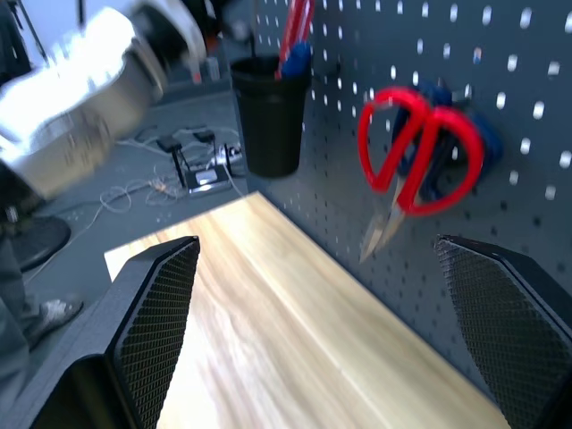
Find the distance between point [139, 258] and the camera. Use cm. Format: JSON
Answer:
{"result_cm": 8.0}
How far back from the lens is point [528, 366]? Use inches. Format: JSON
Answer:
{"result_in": 2.7}
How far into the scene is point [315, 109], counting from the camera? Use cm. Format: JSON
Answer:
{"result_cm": 39.0}
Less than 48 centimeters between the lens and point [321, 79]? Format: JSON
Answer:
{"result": true}
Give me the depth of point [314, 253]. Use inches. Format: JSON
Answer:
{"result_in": 20.4}
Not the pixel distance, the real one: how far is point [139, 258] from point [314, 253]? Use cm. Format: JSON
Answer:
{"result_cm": 44.7}
